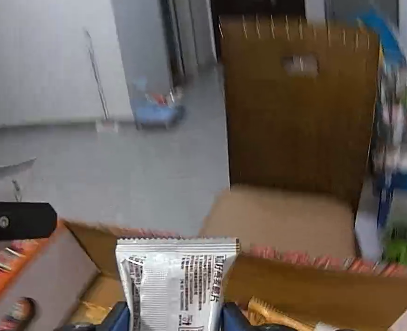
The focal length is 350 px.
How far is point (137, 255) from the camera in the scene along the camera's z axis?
0.119 meters

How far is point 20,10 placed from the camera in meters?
2.407

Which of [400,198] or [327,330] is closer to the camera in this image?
[327,330]

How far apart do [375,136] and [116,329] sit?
2003 mm

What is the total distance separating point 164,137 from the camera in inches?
97.97

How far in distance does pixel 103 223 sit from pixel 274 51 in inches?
49.04

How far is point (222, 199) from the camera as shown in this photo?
92.0cm

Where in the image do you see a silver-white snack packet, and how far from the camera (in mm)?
[172,303], 119 mm

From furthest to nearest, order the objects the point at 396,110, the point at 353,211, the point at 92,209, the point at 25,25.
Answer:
the point at 25,25 > the point at 92,209 > the point at 396,110 > the point at 353,211

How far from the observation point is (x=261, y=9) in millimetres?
4014

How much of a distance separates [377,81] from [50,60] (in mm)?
2571

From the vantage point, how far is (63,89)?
270.8cm

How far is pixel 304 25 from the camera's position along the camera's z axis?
0.794 m

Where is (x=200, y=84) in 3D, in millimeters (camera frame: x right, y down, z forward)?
(-26, -866, 3613)

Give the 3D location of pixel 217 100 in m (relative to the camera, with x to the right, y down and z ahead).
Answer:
(0.130, -0.599, 3.125)

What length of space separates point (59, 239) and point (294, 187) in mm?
716

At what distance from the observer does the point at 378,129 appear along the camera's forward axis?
5.790 ft

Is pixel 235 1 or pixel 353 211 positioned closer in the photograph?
pixel 353 211
